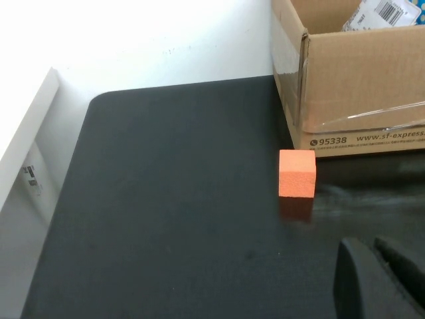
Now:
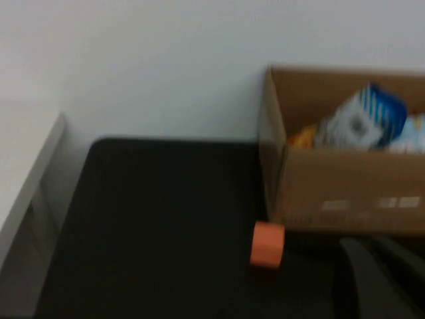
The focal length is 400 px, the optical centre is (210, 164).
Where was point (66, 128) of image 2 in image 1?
[60, 87]
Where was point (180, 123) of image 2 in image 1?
[183, 66]
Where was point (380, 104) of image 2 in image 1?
out of view
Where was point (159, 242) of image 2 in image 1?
[171, 186]
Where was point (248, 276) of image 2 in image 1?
[277, 209]
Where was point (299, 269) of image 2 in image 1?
[338, 195]
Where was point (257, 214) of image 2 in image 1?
[281, 147]
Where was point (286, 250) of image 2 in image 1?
[320, 177]
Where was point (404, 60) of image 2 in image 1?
out of view
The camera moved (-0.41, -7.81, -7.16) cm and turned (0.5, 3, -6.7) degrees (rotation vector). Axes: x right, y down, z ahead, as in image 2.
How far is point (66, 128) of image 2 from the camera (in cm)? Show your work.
In image 1: (60, 87)
Lens distortion: small
With the camera's turn undone = (60, 87) rotated by (-0.5, -3, 6.7) degrees = (46, 71)
Shift in y = 71 - 128 = -57 px
Pixels from centre = 71 - 164 = -93 px
Depth = (focal length × move down - pixels from centre × move ahead) / shift = (400 × (-7.81) - (-93) × (-7.16)) / (-57) = (-3124 - 665.88) / (-57) = -3789.88 / (-57) = 66.5 cm
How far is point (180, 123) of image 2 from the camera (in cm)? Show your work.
In image 1: (183, 66)
Lens distortion: small
With the camera's turn undone = (183, 66) rotated by (-0.5, -3, 6.7) degrees = (173, 66)
Shift in y = 66 - 123 = -57 px
Pixels from centre = 66 - 164 = -98 px
Depth = (focal length × move down - pixels from centre × move ahead) / shift = (400 × (-7.81) - (-98) × (-7.16)) / (-57) = (-3124 - 701.68) / (-57) = -3825.68 / (-57) = 67.1 cm
